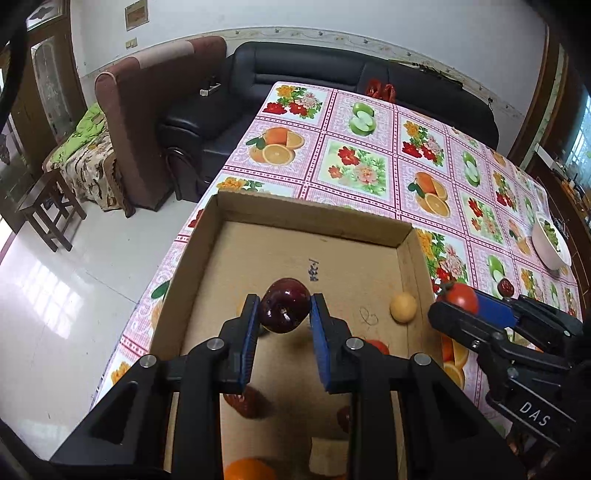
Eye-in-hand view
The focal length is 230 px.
Find the difference in distance from the camera, point [185, 188] versus point [212, 376]. In millimeters, please.
1187
Find the difference in distance from the camera, point [407, 113] versus point [432, 250]. In millimeters, please.
116
Find the difference in distance from the camera, point [94, 262] versus point [142, 92]. In millimeters, please.
276
In three-dimensional space, how far apart are point [432, 250] and point [94, 262] in millimeters?
1560
Find the distance between point [344, 343] and the camera. In millimeters, please.
79
